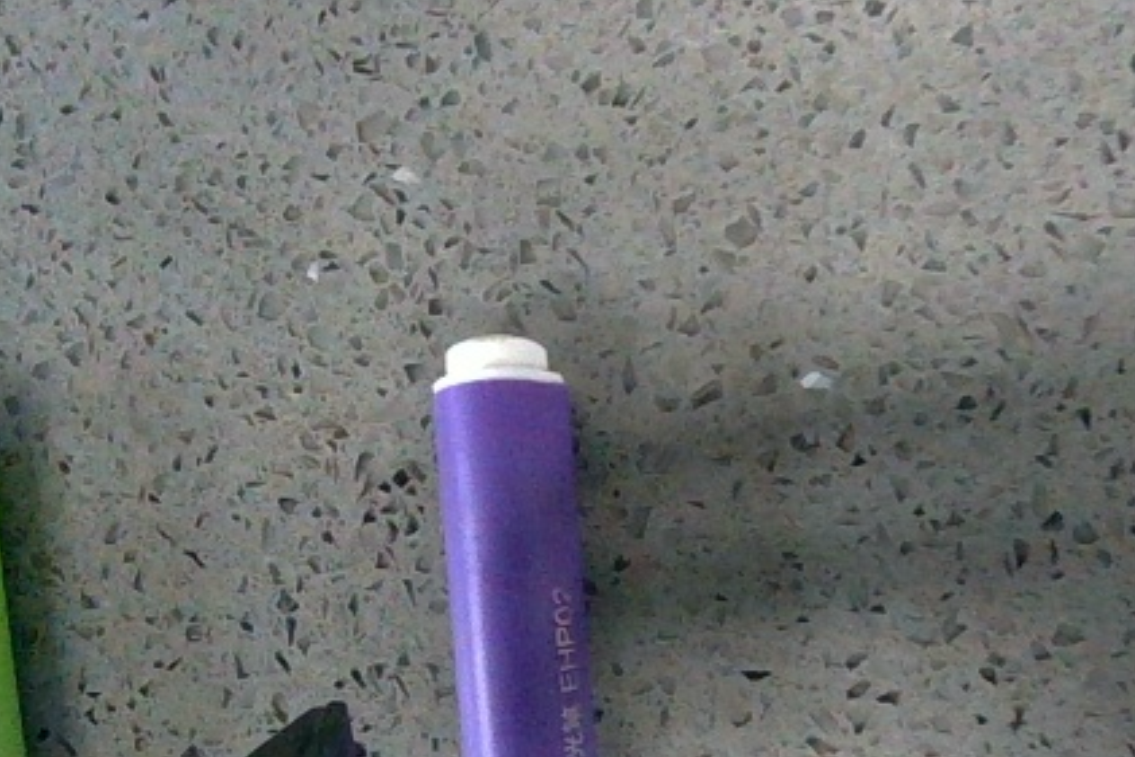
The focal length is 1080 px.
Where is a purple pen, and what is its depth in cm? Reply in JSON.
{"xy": [505, 440], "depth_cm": 11.7}
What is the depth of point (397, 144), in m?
0.132
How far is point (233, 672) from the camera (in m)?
0.132
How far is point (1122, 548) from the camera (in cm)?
12.1
